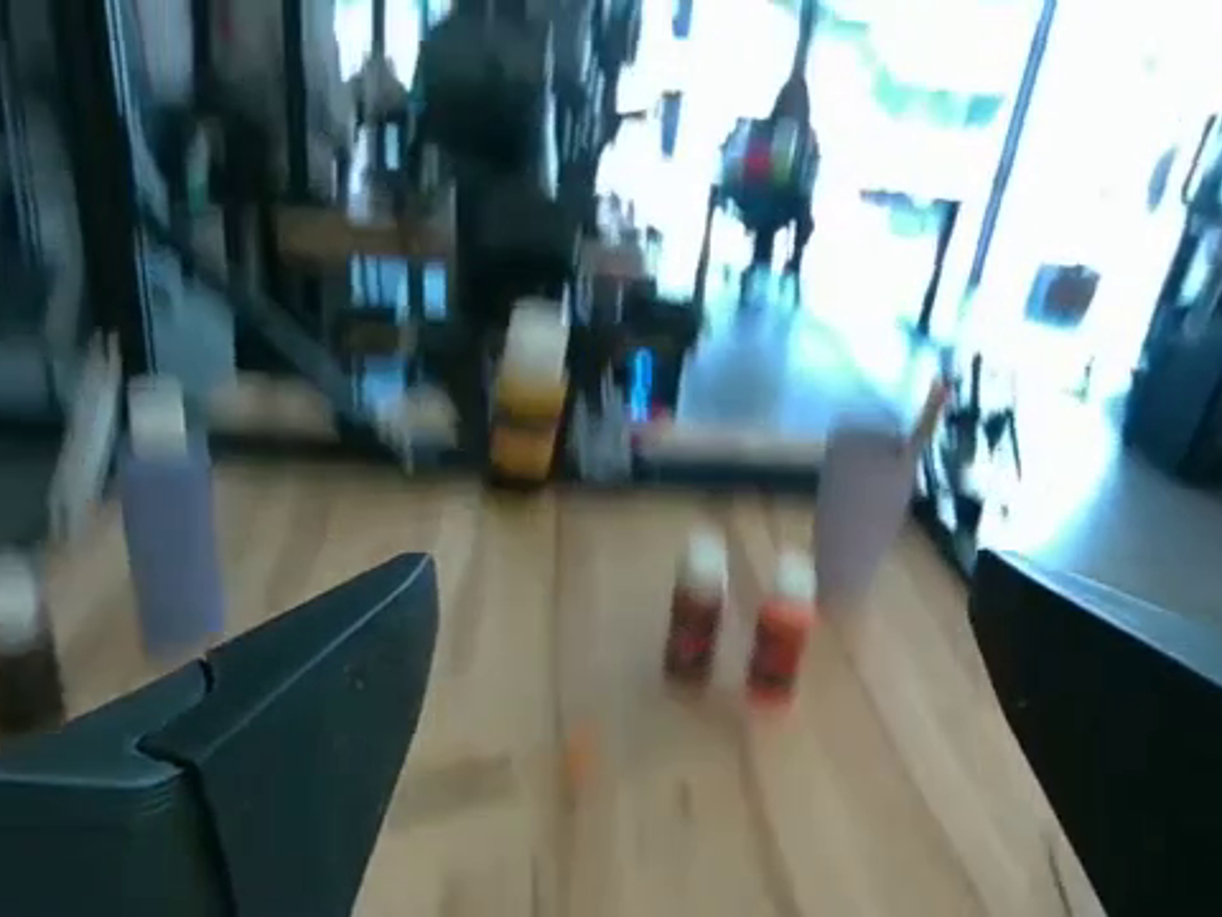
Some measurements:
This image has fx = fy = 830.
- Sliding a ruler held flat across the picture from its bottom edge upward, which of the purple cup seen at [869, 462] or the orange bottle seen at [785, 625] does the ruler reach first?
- The orange bottle.
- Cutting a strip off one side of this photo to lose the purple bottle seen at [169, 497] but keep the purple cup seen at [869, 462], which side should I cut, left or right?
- Left.
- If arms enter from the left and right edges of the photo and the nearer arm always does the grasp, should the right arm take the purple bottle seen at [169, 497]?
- No.
